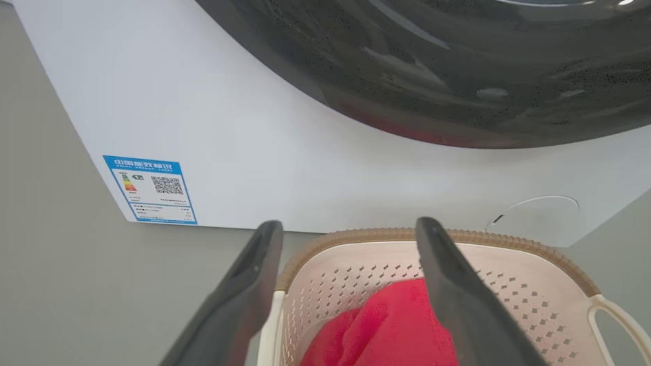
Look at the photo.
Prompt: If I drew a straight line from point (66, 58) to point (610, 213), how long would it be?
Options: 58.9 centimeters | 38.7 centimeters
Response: 58.9 centimeters

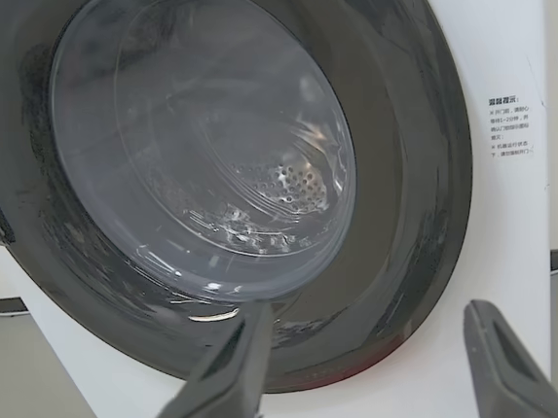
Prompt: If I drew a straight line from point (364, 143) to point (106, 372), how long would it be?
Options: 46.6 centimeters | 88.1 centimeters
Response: 46.6 centimeters

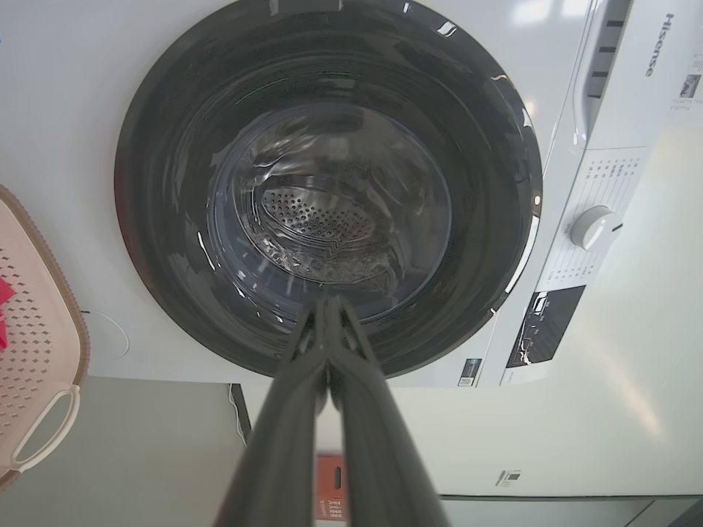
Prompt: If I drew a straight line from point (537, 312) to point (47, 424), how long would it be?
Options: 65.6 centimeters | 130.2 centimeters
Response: 65.6 centimeters

